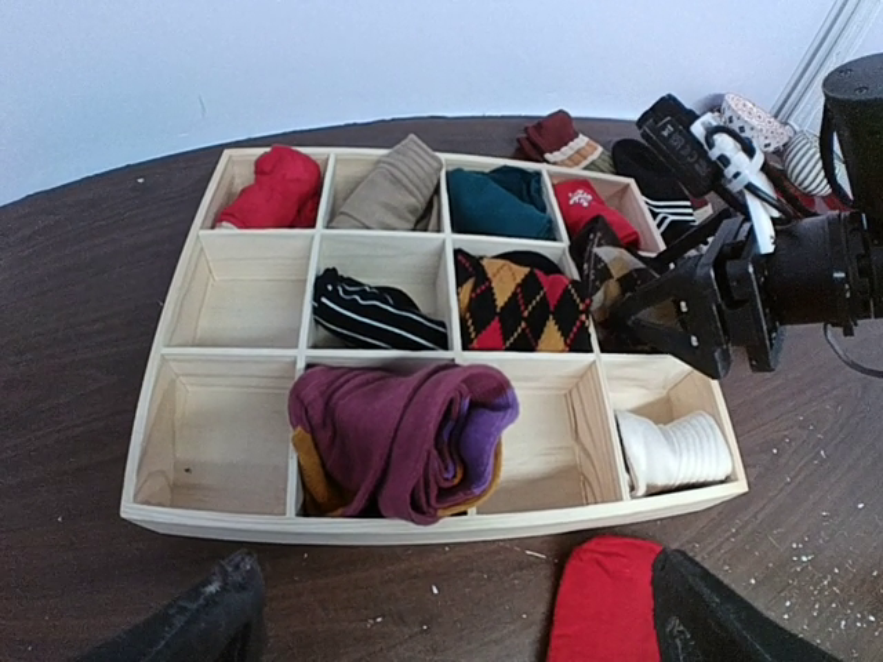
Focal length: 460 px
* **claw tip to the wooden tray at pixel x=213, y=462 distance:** 8.0 in
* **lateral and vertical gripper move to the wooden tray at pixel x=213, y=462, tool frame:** left by 5.6 in; down by 3.0 in
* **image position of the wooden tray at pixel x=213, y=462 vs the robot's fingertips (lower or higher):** higher
